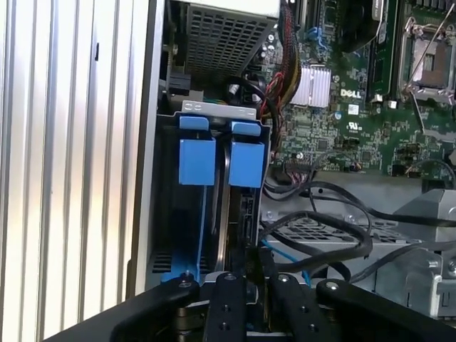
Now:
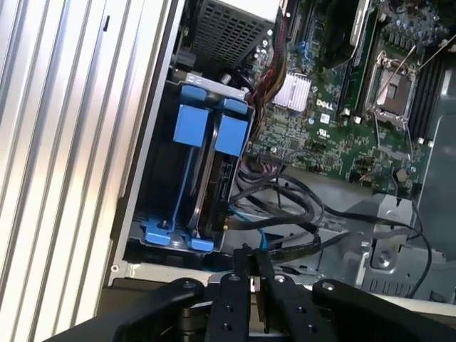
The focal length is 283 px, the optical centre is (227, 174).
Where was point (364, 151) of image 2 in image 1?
[405, 138]
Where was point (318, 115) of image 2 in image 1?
[344, 107]
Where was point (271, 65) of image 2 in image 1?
[283, 62]
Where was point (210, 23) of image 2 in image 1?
[202, 33]
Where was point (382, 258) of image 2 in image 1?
[452, 266]
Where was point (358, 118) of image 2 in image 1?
[393, 102]
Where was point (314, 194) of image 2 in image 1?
[354, 197]
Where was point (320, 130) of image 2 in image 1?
[350, 124]
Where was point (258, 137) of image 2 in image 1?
[280, 146]
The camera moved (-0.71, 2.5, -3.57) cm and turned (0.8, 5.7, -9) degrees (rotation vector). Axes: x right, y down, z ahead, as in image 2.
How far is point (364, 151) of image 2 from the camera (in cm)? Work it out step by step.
In image 1: (405, 138)
Lens distortion: small
Corrected for the turn = (405, 138) rotated by (-0.8, -5.7, 9) degrees = (371, 168)
Parallax in y = 168 - 151 = 17 px
Pixels from centre = 168 - 174 = -6 px
Depth = (focal length * move down - pixels from centre * move ahead) / parallax = (283 * 2.5 - (-6) * (-3.57)) / 17 = (707.5 - 21.42) / 17 = 686.08 / 17 = 40.4 cm
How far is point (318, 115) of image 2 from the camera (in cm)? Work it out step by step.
In image 1: (344, 107)
Lens distortion: small
Corrected for the turn = (344, 107) rotated by (-0.8, -5.7, 9) degrees = (320, 130)
Parallax in y = 130 - 115 = 15 px
Pixels from centre = 130 - 174 = -44 px
Depth = (focal length * move down - pixels from centre * move ahead) / parallax = (283 * 2.5 - (-44) * (-3.57)) / 15 = (707.5 - 157.08) / 15 = 550.42 / 15 = 36.7 cm
